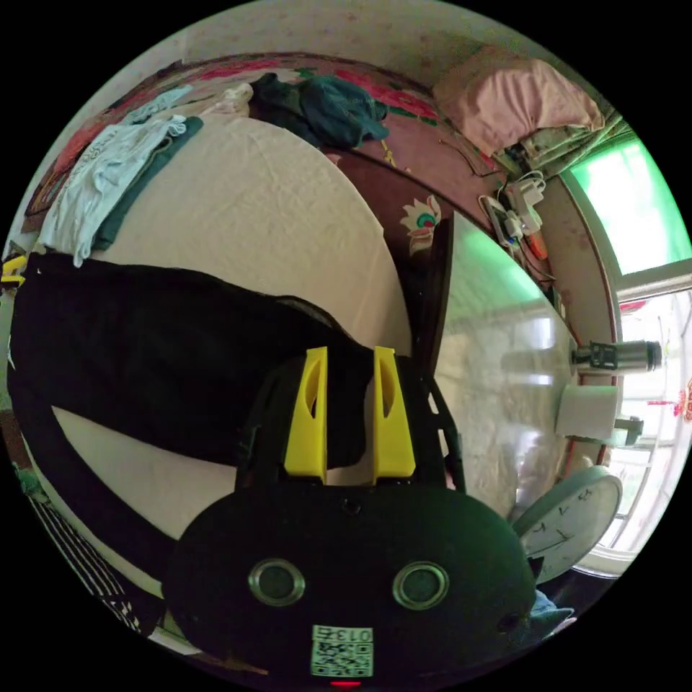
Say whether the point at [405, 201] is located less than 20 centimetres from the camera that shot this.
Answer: nope
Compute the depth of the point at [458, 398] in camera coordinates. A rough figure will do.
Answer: 20 centimetres
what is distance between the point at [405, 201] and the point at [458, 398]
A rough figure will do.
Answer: 37 centimetres
